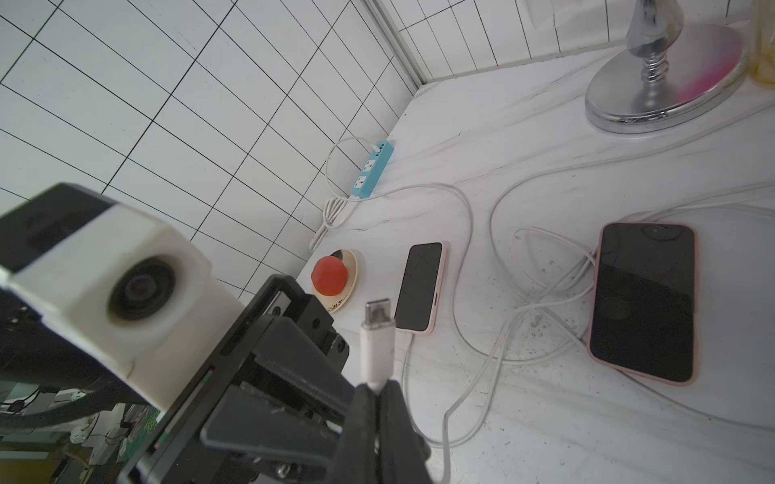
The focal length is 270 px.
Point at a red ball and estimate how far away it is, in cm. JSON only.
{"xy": [329, 273], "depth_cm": 57.6}
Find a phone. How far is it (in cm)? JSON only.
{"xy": [641, 340], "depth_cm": 25.7}
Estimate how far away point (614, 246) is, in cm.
30.5
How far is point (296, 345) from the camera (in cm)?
11.1
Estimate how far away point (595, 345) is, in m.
0.277
